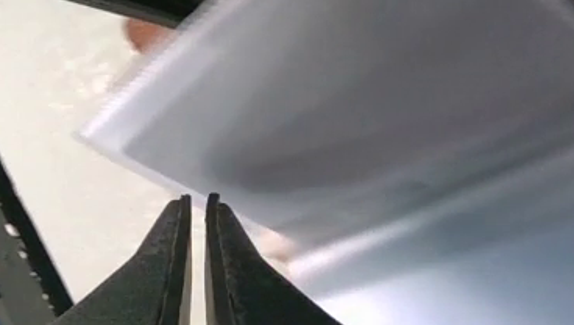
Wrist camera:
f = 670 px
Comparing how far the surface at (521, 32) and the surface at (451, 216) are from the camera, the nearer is the surface at (521, 32).
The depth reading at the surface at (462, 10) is 104 mm.
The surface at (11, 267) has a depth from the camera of 275 mm.
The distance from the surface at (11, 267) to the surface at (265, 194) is 181 mm.
